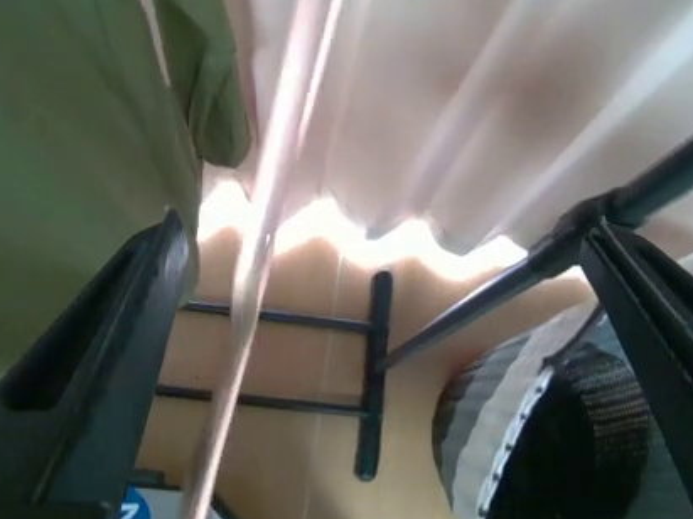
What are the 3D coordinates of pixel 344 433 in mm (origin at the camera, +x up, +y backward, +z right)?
(-317, -999, -4)

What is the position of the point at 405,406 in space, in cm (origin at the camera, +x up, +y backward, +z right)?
(-27.4, -102.3, 10.9)

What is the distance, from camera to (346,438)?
0.997m

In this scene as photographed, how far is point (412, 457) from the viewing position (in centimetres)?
100.8

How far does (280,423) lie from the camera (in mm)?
984

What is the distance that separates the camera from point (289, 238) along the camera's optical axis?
3.453ft

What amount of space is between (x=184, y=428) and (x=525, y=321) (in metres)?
0.675

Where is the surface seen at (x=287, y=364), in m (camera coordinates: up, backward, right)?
(-0.192, -1.004, -0.109)

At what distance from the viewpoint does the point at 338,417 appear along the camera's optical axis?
1.002 meters

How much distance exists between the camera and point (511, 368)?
763mm

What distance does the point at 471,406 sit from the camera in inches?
32.05

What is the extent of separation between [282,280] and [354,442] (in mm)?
326

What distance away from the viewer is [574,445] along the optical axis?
101.2cm

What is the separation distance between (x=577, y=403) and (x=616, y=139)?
551 millimetres

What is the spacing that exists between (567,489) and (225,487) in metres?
0.606

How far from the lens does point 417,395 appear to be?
1032 millimetres

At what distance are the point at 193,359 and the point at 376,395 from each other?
0.338 meters

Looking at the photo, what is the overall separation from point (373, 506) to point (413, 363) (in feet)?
0.872
